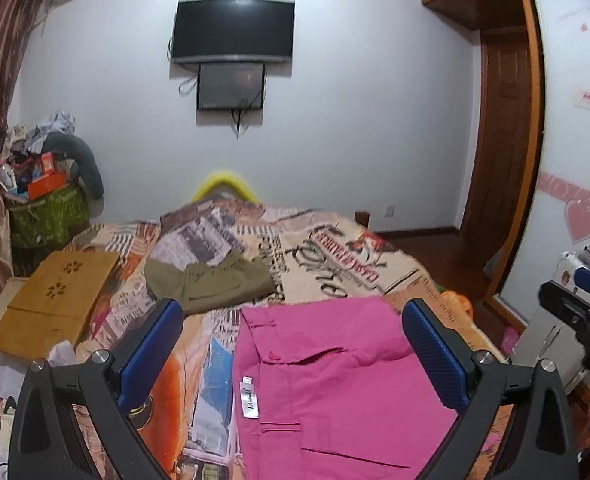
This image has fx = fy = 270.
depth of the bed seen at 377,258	0.721 m
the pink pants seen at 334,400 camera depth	0.305 m
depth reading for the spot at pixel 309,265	0.726 m
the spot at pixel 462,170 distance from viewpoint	2.072 m
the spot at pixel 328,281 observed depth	0.630 m
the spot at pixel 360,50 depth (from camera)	1.435 m
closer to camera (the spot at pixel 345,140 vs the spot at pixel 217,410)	the spot at pixel 217,410
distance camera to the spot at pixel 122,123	1.296 m
